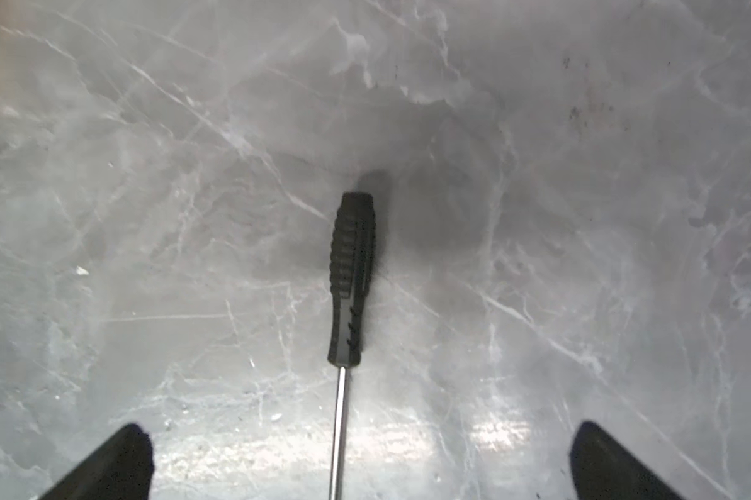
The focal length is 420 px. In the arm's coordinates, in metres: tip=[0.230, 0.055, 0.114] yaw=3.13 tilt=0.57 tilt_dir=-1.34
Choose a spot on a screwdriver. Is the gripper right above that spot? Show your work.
Screwdriver: pixel (351, 282)
Going straight down, the gripper lands at: (378, 337)
Offset right in the picture ≈ -0.010 m
Offset up in the picture ≈ 0.026 m
Picture right, in the arm's axes = (cos(yaw), sin(yaw)) = (cos(3.13), sin(3.13)) = (-1.000, 0.012)
Picture up, in the arm's axes = (-sin(yaw), cos(yaw)) = (-0.012, -1.000)
Move = offset right * picture right + offset up * picture up = -0.010 * (-1.000, 0.012) + 0.026 * (-0.012, -1.000) = (0.010, -0.026) m
New position = tip + move = (0.230, 0.055) + (0.010, -0.026) = (0.240, 0.029) m
Length of the move = sqrt(0.010^2 + (-0.026)^2) = 0.028 m
Lined up (within 0.02 m)? 0.028 >= 0.02, so no
